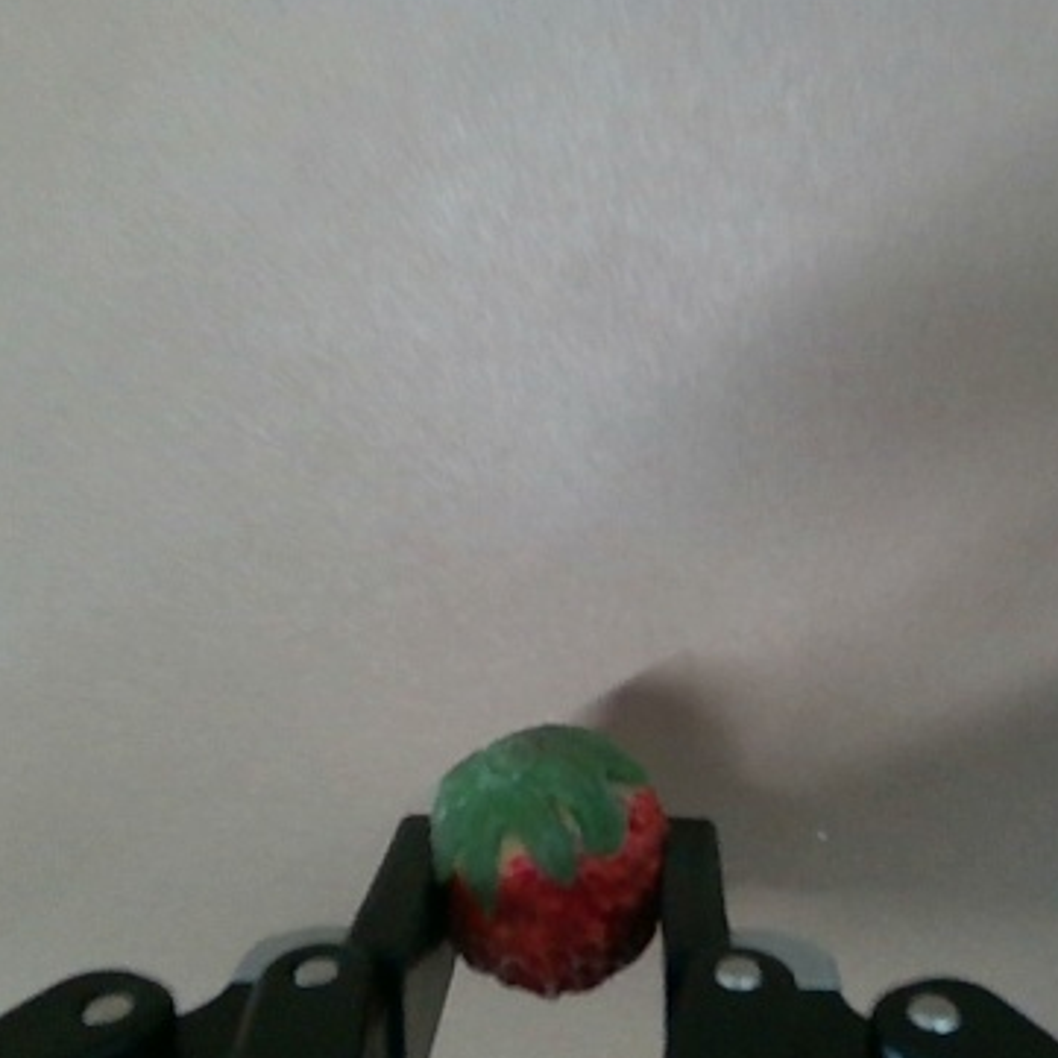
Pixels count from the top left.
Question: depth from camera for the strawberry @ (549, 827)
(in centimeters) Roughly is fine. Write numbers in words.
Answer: Fourteen centimetres

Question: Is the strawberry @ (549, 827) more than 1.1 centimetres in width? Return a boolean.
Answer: True

